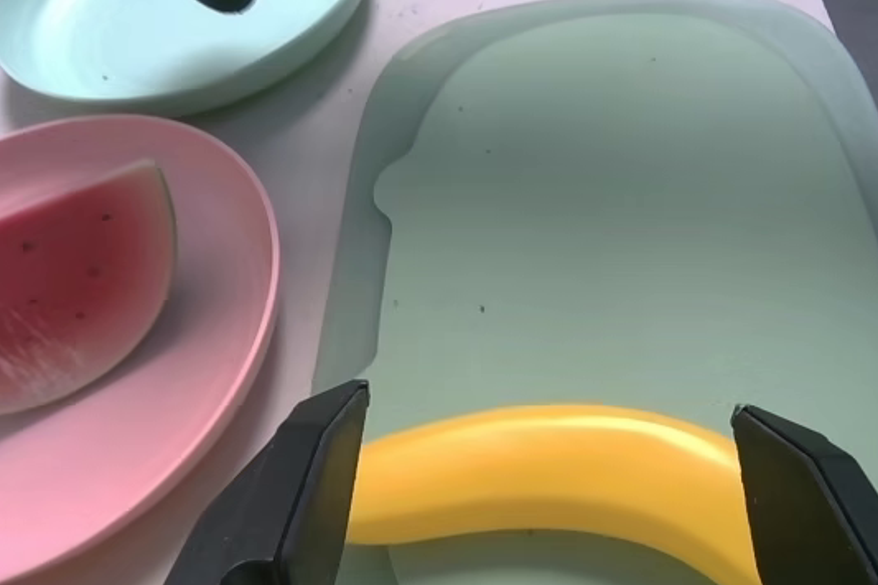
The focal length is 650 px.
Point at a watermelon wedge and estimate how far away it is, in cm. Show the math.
Pixel: (71, 271)
Opposite edges: (31, 203), (97, 378)
Span in the image = √((97 - 31)² + (378 - 203)²) = 187 px
Actual span ≈ 6.4 cm
Depth = focal length × actual span / span in the image = 650 × 6.4 / 187 = 22.2 cm
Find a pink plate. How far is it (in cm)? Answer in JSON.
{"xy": [66, 470], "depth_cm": 21.8}
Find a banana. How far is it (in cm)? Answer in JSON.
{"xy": [638, 477], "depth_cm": 16.2}
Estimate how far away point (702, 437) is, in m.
0.165
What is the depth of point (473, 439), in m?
0.170
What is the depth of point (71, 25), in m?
0.328
